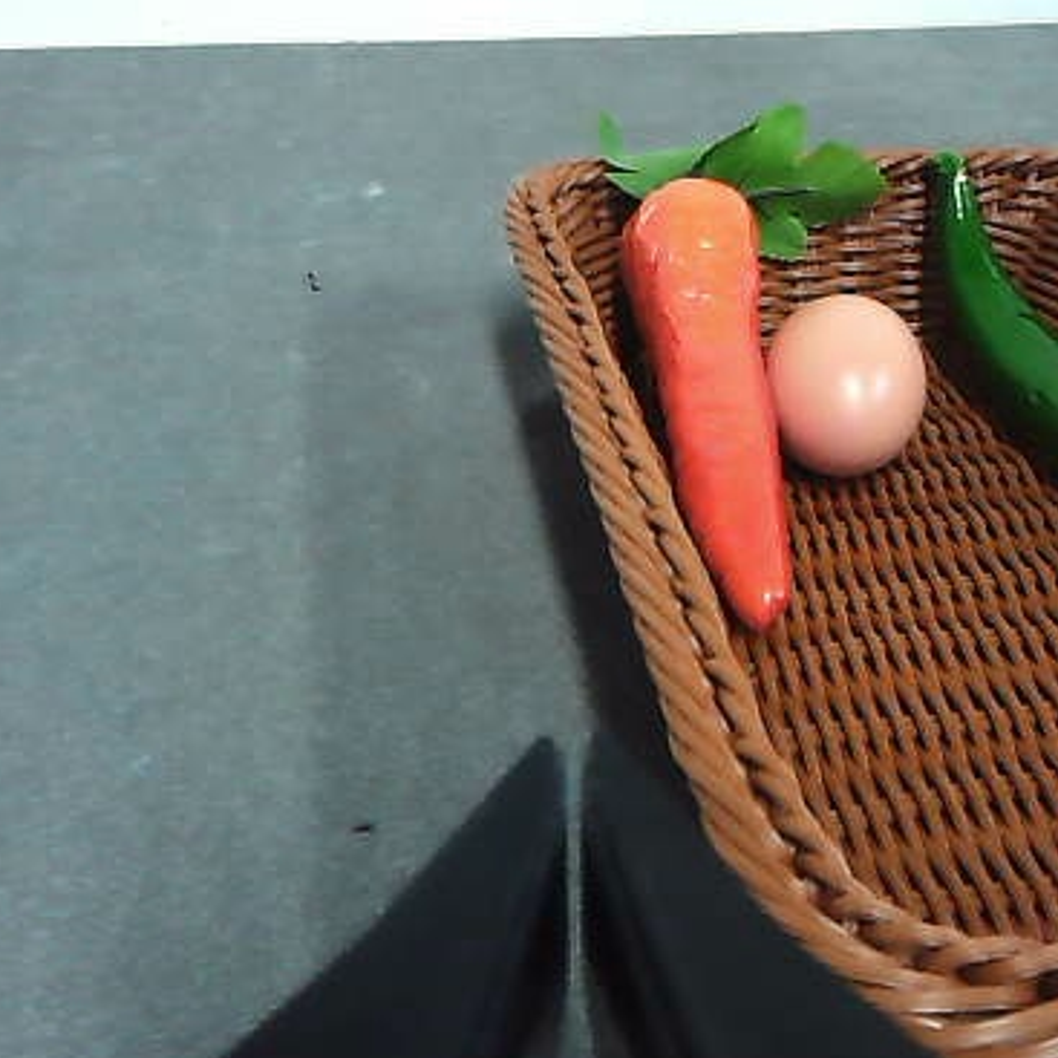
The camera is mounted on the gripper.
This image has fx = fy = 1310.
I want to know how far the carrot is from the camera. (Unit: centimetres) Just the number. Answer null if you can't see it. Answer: 33.0
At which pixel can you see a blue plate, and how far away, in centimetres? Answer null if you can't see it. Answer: null
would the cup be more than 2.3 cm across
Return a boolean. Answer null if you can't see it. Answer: null
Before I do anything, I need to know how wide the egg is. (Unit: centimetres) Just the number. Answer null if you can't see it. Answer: 4.2
